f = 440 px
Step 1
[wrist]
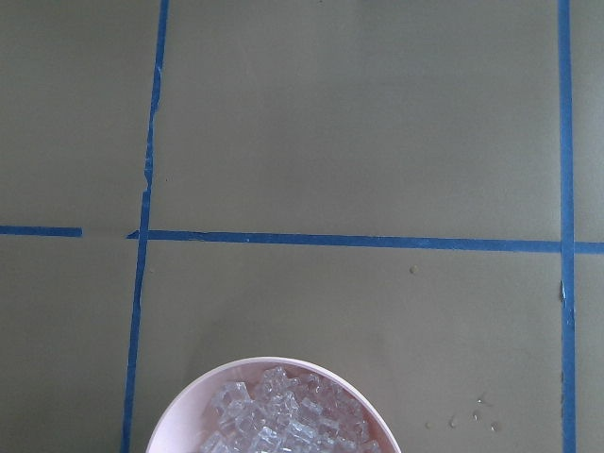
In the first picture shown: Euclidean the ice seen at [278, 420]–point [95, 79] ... 16.0 inches
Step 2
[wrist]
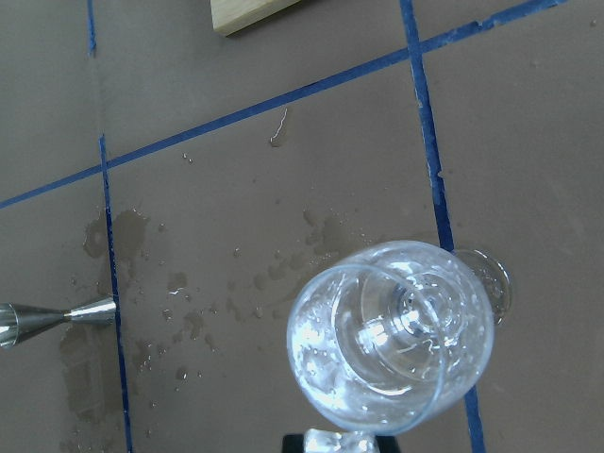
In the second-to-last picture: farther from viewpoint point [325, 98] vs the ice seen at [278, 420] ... point [325, 98]
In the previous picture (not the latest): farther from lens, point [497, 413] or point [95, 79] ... point [95, 79]
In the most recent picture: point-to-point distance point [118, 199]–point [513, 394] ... 18.3 inches
